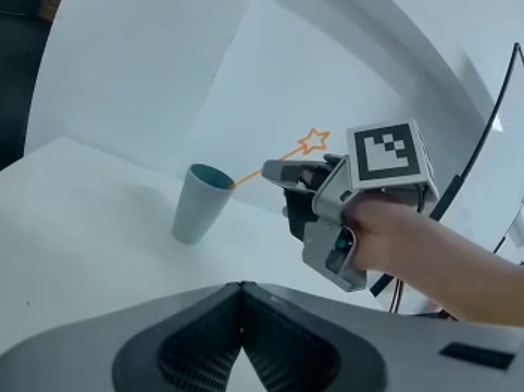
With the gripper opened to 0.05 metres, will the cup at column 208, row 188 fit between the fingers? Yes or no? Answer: No.
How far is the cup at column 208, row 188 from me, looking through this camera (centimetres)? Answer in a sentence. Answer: The distance between the lens and the cup at column 208, row 188 is 32 centimetres.
